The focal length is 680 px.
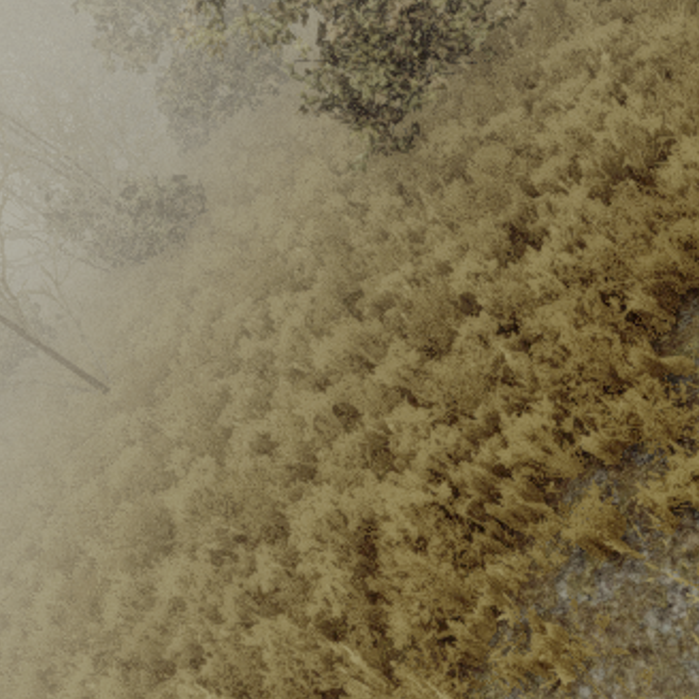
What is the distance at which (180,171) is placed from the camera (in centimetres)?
2254

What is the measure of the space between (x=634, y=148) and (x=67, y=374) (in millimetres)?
14571

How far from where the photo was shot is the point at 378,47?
787cm

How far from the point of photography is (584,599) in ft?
13.3

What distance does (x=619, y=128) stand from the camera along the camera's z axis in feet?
20.0

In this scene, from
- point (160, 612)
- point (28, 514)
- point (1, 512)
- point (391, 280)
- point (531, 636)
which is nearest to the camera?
point (531, 636)

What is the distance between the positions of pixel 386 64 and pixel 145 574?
21.1 ft

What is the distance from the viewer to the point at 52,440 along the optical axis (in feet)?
46.8

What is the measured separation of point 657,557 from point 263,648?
3.35 metres

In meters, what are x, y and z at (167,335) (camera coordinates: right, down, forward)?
(-3.36, -0.25, 12.32)

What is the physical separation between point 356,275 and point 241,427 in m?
2.38

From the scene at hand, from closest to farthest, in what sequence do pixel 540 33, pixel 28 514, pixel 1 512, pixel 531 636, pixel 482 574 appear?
pixel 531 636 → pixel 482 574 → pixel 540 33 → pixel 28 514 → pixel 1 512

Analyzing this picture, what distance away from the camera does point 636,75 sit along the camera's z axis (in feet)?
21.9

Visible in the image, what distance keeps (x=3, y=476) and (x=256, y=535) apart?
10.7 meters

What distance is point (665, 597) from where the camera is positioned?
12.2 ft

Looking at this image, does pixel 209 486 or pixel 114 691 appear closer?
pixel 114 691

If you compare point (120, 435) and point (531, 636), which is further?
point (120, 435)

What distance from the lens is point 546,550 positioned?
4460mm

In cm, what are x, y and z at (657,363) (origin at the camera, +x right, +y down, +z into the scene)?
(202, 9, 458)

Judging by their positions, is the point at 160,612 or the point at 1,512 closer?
the point at 160,612

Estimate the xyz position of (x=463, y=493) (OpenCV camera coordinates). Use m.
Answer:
(0.84, 1.09, 5.17)

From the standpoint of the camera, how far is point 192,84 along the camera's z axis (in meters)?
15.5

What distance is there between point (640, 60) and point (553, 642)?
5910 mm
